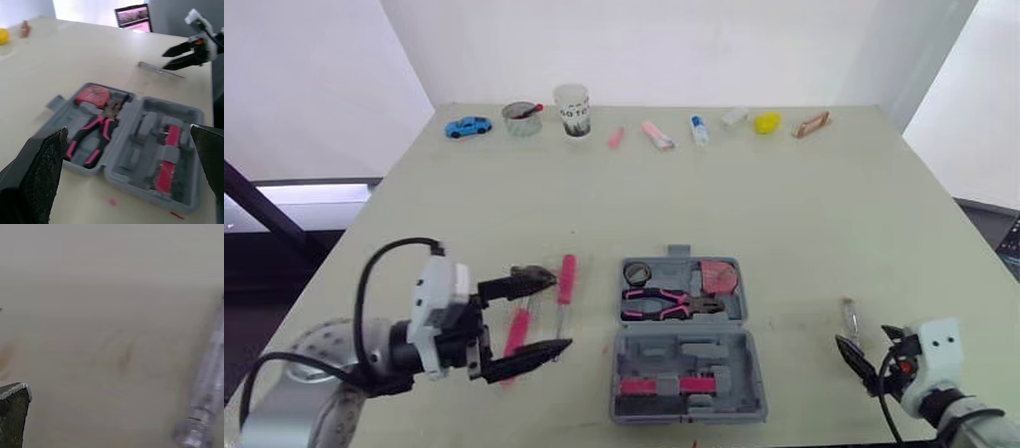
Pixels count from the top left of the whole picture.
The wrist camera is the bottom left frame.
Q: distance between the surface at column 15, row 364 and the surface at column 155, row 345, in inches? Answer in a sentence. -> The actual distance between the surface at column 15, row 364 and the surface at column 155, row 345 is close to 2.1 in.
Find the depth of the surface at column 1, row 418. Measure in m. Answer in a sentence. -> Measured from the camera, the surface at column 1, row 418 is 0.081 m away.
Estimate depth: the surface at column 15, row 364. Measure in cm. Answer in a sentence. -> The estimated depth of the surface at column 15, row 364 from the camera is 14.7 cm.
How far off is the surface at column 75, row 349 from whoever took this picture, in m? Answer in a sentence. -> The surface at column 75, row 349 lies at roughly 0.149 m from the camera.
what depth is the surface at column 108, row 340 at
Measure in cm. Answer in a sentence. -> The surface at column 108, row 340 is at a depth of 14.9 cm.
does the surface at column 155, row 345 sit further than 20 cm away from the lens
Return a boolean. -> False
